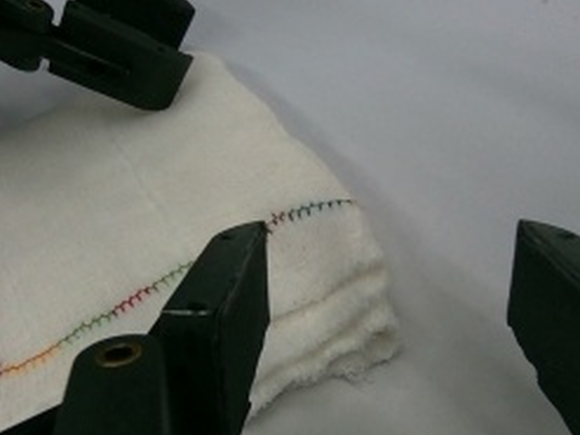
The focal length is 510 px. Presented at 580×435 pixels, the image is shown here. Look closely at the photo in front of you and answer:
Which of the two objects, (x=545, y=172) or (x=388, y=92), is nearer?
(x=545, y=172)

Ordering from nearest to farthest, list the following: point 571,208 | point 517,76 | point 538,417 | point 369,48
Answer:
point 538,417 < point 571,208 < point 517,76 < point 369,48

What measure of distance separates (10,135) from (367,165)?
0.148 m

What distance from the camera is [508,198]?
146 millimetres

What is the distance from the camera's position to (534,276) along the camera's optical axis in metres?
0.084

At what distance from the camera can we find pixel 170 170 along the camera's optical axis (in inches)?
7.20

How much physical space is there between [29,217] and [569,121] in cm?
18.8

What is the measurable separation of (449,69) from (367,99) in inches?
1.27

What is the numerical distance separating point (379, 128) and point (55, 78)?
0.160 meters

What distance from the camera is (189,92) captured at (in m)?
0.200

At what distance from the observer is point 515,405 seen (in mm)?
116

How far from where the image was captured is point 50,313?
0.546 feet

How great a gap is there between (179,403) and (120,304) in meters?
0.092

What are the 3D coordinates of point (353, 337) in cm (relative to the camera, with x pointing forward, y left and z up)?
(13.7, -1.8, -3.3)

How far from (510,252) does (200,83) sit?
0.130m

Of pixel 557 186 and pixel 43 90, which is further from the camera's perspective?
pixel 43 90

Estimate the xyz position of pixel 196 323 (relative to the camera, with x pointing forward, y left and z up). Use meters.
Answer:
(0.069, 0.012, -0.014)

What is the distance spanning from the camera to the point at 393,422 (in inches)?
4.84

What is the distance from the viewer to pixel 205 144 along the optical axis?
183 mm

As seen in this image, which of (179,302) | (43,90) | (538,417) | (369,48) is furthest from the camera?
(43,90)

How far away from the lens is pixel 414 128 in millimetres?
172

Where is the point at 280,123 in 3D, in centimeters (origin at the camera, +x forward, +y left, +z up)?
(19.1, 0.3, 3.5)
